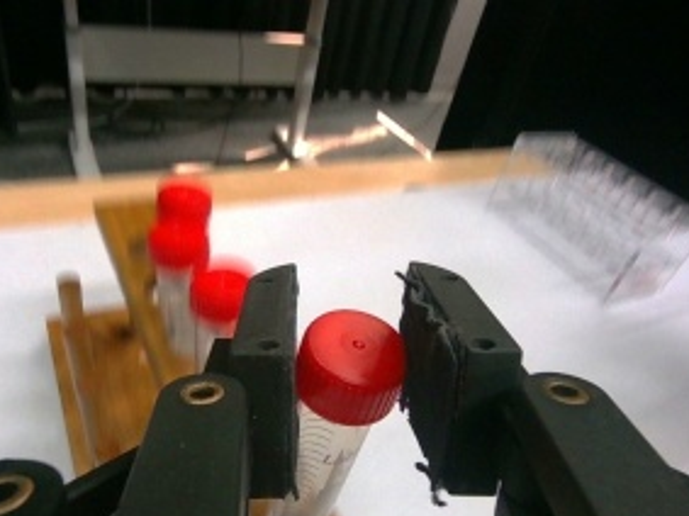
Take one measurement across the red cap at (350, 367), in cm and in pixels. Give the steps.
True span ≈ 2.0 cm
Edge pixels: (350, 312), (350, 424)
Span in pixels = 424 - 312 = 112 px
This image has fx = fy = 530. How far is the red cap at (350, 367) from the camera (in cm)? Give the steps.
Distance = focal length · true span / span in pixels = 530 · 2.0 / 112 = 9.5 cm
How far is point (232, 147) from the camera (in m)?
1.914
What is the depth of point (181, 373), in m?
0.191
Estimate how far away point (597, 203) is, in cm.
43.3
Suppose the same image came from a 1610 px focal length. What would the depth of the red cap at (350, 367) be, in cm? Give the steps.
Distance = focal length · true span / span in pixels = 1610 · 2.0 / 112 = 28.8 cm
